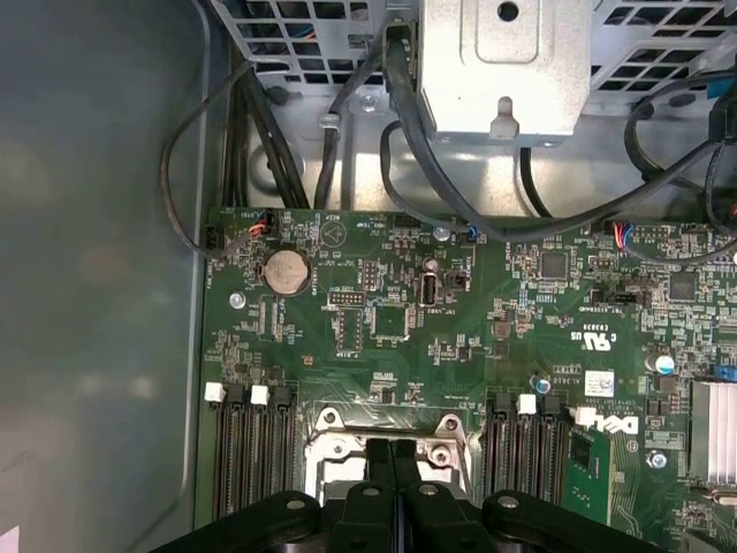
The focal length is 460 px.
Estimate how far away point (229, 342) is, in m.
0.215
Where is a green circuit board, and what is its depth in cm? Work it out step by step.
Location: (405, 328)
Endpoints: (203, 362), (690, 391)
Size in the image = √((690 - 203)² + (391 - 362)²) = 488 px
True size ≈ 22.4 cm
Depth = focal length · true size / size in the image = 460 · 22.4 / 488 = 21.1 cm
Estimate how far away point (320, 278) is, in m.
0.214
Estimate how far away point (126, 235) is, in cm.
15.6
